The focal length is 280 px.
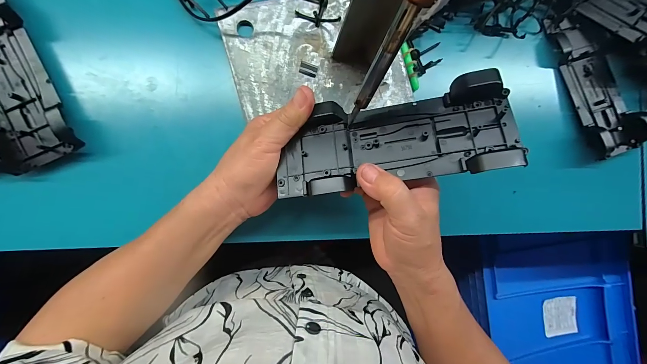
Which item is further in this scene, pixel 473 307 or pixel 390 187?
pixel 473 307

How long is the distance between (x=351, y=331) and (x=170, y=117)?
284mm

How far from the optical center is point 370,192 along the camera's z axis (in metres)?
0.22

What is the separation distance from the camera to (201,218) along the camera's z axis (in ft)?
0.81

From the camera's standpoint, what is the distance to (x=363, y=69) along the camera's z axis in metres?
0.33

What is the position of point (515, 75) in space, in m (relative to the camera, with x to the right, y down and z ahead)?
(0.252, -0.140, 0.372)

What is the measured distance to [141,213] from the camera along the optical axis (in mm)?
313

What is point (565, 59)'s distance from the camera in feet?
1.15

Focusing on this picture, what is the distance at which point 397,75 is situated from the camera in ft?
1.10

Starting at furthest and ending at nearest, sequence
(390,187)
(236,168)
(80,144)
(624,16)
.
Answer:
1. (624,16)
2. (80,144)
3. (236,168)
4. (390,187)

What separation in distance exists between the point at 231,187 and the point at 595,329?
0.74 meters

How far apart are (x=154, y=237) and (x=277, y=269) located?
0.20 meters

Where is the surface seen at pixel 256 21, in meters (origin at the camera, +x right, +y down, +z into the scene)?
(-0.075, -0.180, 0.317)

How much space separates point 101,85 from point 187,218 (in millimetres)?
187

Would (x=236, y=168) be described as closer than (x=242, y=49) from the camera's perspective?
Yes

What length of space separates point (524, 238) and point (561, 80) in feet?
0.97

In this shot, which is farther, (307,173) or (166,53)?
(166,53)

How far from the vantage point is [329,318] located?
9.77 inches

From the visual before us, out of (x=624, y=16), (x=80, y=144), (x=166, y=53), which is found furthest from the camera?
(x=624, y=16)

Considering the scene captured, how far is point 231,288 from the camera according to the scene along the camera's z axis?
356mm

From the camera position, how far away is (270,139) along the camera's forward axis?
234 mm

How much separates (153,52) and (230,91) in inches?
3.68

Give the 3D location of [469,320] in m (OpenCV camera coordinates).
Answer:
(0.139, 0.132, 0.270)
